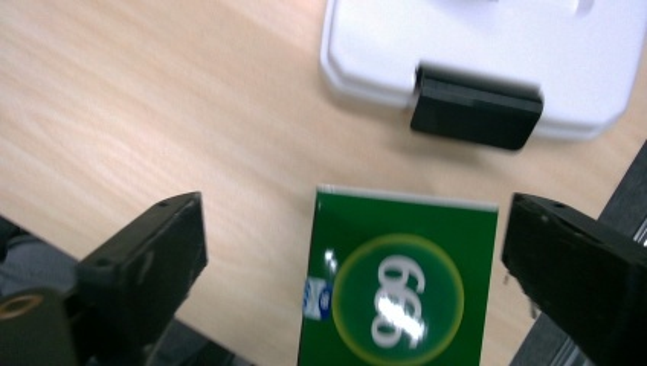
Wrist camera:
The distance from the camera to the yellow-ringed round label seen at (397, 284) is 13.4 centimetres.
When the lid seen at (490, 52) and the spot at pixel (470, 331) are compared by camera distance, the farther is the lid seen at (490, 52).
From the viewpoint of this photo, the spot at pixel (460, 325) is 13.5 centimetres away.
The spot at pixel (286, 20) appears at a camera distance of 20.8 centimetres.
In the real scene, the lid seen at (490, 52) and the spot at pixel (205, 34) are separated by 17.0 centimetres, point to point.
The yellow-ringed round label seen at (397, 284) and the spot at pixel (411, 84) sit about 10.8 centimetres from each other.
The segment joining the spot at pixel (247, 192) and the spot at pixel (470, 331) has a length of 14.2 centimetres.
From the viewpoint of this photo, the spot at pixel (411, 84) is 18.2 centimetres away.
